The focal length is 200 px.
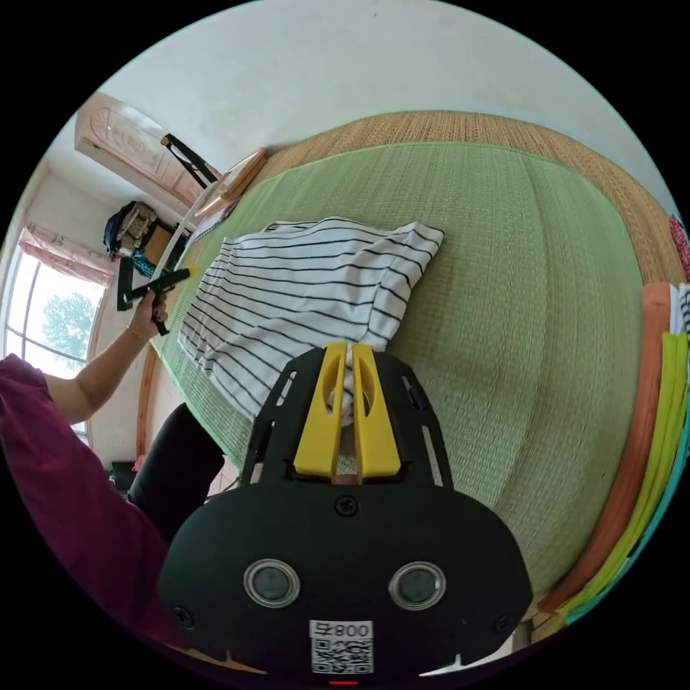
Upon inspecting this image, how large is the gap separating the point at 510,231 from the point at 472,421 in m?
0.26

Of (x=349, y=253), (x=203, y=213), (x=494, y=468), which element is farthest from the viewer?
(x=203, y=213)

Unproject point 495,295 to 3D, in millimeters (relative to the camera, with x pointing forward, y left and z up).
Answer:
(199, -175, 69)

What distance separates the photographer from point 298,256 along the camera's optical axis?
33.5 cm

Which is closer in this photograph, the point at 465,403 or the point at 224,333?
the point at 465,403

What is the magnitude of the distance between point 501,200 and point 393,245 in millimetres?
208

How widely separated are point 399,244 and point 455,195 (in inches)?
6.27

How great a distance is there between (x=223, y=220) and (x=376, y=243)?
2.654 feet

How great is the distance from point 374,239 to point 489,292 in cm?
17.5

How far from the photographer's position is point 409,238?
0.24 meters

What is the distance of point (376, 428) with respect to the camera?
7.3 cm

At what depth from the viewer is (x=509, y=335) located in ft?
0.60

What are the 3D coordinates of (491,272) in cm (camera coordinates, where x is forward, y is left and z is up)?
(20.5, -18.0, 10.1)

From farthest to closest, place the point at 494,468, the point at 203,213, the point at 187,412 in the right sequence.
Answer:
the point at 203,213
the point at 187,412
the point at 494,468

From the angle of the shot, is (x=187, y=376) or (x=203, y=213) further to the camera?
(x=203, y=213)

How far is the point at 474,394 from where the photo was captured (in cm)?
19.0

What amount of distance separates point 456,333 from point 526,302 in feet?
0.33

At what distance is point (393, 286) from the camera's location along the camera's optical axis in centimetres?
22.7

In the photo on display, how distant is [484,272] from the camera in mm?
210

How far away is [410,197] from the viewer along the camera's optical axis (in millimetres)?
285

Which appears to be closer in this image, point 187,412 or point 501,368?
point 501,368

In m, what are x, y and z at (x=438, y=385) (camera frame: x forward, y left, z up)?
(0.209, -0.099, -0.036)

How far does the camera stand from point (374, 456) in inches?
2.51
